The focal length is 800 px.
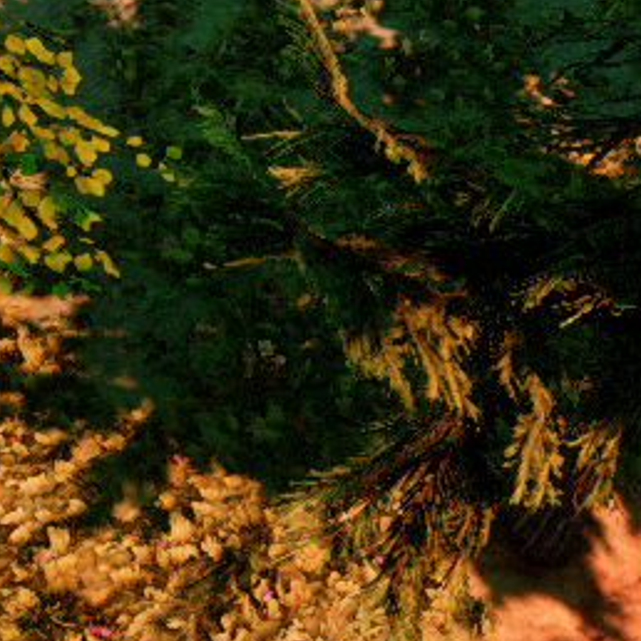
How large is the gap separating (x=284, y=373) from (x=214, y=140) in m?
7.01

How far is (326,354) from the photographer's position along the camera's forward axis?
9862mm

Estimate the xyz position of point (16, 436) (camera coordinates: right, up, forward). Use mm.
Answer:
(-3389, -1345, 8881)

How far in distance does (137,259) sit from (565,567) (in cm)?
647

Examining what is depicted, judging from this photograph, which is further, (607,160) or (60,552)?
(607,160)

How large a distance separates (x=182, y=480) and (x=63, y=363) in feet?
7.50

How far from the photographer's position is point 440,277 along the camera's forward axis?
12.9ft

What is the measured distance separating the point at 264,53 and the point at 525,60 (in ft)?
13.4

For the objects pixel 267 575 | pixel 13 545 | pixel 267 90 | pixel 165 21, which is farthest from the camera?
pixel 165 21

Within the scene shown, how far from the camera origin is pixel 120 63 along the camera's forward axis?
13.0 metres

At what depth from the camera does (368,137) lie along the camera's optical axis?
12.1ft

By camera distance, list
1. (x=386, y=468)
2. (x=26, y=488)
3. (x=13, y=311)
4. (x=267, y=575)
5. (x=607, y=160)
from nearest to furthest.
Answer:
(x=386, y=468), (x=267, y=575), (x=26, y=488), (x=13, y=311), (x=607, y=160)

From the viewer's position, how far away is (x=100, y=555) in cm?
759

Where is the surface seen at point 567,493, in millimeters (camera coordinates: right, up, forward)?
(2231, -1581, 6935)

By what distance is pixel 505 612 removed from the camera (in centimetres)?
696

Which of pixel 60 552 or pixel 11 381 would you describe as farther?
pixel 11 381

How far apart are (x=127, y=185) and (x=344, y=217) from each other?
3.11 meters

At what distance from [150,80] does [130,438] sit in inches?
258

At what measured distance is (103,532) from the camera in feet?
25.8

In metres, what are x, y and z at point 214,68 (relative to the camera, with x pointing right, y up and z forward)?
(-1.62, 3.75, 13.26)

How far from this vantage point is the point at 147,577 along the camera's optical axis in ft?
24.2

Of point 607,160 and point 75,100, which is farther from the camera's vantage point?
point 75,100

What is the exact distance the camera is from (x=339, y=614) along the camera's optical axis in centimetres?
691
